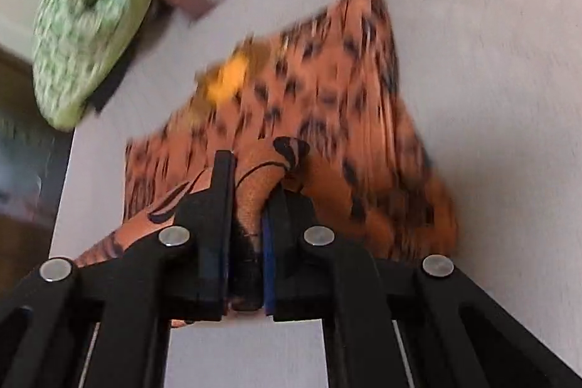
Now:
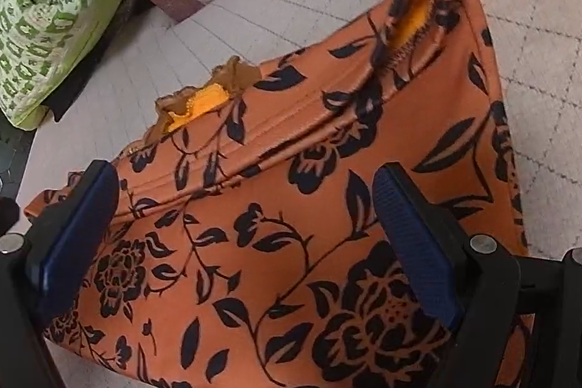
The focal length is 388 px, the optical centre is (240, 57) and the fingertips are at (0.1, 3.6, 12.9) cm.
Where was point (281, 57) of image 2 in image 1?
[281, 31]
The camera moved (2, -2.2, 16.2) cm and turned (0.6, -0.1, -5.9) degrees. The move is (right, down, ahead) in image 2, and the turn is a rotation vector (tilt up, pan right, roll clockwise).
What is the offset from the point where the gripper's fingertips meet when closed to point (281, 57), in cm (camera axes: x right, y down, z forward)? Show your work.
In image 1: (281, 31)
Lens distortion: too large to triangulate
Depth by eye ≈ 31.2 cm
Right of the camera = (x − centre x) × depth / focal length = (281 − 240) × 31.2 / 388 = 3.3 cm
Down from the camera = (y − centre y) × depth / focal length = (57 − 57) × 31.2 / 388 = 0.0 cm
From the fingertips = (right, down, depth) − fingertips = (3.3, 0.0, 31.2) − (0.1, 3.6, 12.9) = (3.2, -3.6, 18.3) cm
Is that point where the fingertips would close? no
